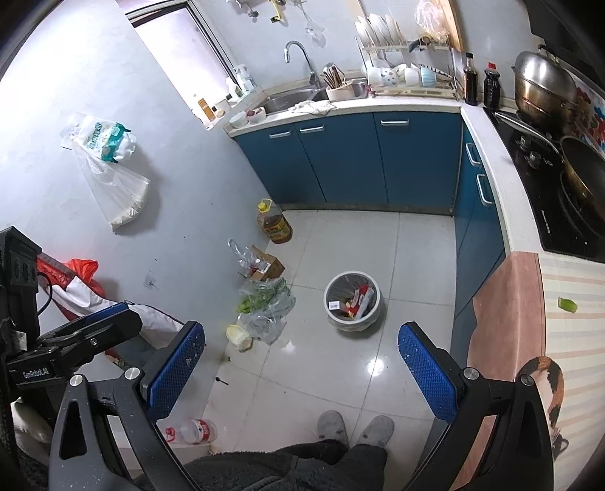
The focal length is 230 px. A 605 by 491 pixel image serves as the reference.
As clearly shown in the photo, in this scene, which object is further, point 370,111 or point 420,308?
point 420,308

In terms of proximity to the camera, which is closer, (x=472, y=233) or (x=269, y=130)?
(x=472, y=233)

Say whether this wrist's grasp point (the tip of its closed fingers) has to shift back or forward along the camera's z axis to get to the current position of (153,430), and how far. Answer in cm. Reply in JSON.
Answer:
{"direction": "back", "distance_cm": 8.5}

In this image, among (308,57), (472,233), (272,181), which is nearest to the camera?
(472,233)

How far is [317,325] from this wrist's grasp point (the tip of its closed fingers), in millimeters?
1153

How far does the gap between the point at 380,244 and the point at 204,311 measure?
1074mm

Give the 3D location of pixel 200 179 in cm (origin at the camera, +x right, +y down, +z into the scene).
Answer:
(-51.3, -39.1, 108.1)

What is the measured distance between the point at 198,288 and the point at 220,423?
2.734ft

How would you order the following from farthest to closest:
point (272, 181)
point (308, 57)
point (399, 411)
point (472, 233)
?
1. point (272, 181)
2. point (308, 57)
3. point (399, 411)
4. point (472, 233)

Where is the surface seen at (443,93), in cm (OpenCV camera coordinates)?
(62.0, -70.6, 68.5)

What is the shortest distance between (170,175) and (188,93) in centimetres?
55.2

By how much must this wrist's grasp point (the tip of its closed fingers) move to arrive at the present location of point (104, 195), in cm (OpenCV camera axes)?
(-71.5, -25.5, 47.5)

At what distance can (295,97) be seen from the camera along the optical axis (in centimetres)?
124.6

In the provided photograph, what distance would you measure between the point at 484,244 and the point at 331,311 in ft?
2.207

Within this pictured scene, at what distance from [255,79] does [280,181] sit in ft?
2.694

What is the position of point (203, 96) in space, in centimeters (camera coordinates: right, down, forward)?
(-58.7, -96.3, 107.8)

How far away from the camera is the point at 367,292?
3.178 feet

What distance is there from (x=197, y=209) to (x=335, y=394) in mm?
1149

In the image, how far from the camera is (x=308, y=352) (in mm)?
1161

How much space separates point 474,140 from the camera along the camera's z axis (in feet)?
1.835

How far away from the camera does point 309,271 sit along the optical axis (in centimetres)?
143.0

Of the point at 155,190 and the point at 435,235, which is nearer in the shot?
the point at 155,190

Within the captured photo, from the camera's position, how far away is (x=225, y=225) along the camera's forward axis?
128.1 cm

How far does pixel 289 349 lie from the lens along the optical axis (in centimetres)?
120.4

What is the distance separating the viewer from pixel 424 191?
3.759ft

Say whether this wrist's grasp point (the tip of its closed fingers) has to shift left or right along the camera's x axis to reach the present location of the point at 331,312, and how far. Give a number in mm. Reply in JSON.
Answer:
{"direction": "right", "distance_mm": 131}

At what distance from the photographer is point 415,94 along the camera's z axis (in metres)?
0.756
